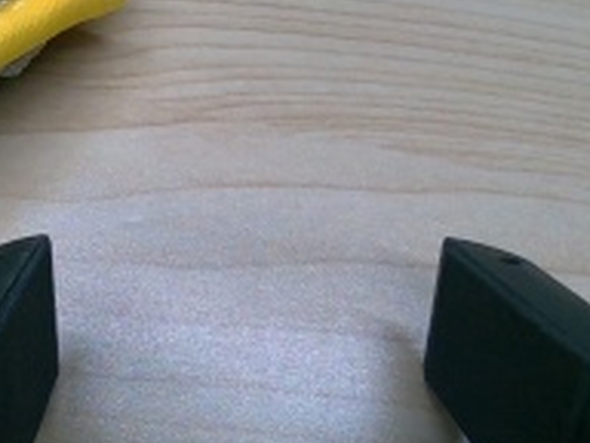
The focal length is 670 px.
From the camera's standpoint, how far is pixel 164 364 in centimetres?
10.7

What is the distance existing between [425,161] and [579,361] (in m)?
0.07

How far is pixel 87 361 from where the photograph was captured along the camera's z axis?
0.10 m

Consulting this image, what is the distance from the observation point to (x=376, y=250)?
0.407 ft

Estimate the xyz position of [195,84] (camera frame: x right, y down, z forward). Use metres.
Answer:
(-0.021, -0.028, 0.138)

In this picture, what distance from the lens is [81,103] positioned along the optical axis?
13.2 cm

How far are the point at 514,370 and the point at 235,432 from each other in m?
0.04

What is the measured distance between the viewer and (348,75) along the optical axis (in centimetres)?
14.5

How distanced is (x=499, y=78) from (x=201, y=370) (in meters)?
0.09

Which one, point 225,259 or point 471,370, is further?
point 225,259

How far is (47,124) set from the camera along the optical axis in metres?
0.13

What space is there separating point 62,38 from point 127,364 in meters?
0.07

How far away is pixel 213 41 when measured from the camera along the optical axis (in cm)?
14.5

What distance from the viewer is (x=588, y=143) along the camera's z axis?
0.474ft

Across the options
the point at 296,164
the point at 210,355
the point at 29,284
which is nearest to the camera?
the point at 29,284

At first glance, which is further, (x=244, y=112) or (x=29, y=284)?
(x=244, y=112)

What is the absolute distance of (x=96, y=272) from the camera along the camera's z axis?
0.371 feet

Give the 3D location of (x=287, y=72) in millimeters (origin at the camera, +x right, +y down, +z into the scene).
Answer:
(-2, -31, 143)

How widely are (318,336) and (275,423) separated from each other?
17 millimetres

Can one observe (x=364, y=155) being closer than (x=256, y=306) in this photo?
No

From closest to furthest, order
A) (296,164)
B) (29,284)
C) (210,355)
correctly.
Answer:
(29,284) < (210,355) < (296,164)

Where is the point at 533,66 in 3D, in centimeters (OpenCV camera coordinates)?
(5.0, -3.3, 15.4)
